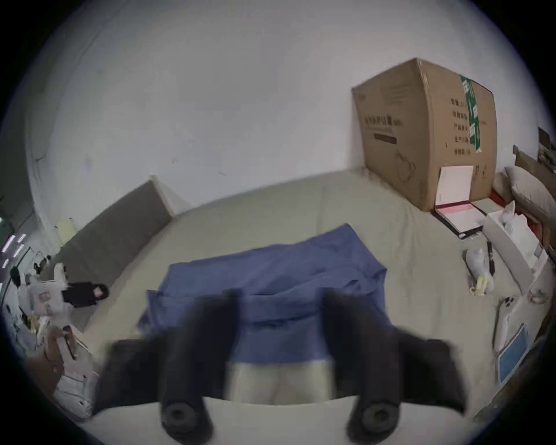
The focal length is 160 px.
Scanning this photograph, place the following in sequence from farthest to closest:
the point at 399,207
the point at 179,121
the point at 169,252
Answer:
the point at 179,121 > the point at 169,252 > the point at 399,207

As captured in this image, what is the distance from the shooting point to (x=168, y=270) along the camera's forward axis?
53.9 centimetres

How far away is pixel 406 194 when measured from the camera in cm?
52.5

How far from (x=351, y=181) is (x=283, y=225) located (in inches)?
17.93

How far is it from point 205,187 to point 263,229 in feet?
2.442

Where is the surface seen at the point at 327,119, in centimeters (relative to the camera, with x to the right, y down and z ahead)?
(28.8, -60.4, 81.7)

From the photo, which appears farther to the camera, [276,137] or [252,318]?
[276,137]

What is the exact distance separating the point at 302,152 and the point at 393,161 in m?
0.538

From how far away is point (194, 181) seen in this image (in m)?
1.082

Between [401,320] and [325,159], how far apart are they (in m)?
0.937

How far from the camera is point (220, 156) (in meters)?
0.982

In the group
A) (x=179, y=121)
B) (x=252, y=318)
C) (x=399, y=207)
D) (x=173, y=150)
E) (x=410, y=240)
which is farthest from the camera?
(x=173, y=150)

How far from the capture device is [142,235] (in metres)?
0.874

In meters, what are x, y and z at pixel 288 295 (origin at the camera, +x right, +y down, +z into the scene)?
(0.022, 0.149, 0.317)

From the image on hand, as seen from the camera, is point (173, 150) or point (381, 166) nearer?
point (381, 166)

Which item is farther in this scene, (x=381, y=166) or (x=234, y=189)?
(x=234, y=189)

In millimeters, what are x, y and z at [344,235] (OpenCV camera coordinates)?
(188, 34, 438)

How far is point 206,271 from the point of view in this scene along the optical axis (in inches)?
18.89

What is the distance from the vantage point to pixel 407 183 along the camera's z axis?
0.505 m

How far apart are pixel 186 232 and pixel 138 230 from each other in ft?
1.450

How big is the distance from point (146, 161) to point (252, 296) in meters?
1.384

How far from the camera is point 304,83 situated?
708 millimetres

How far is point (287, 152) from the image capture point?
3.095 ft
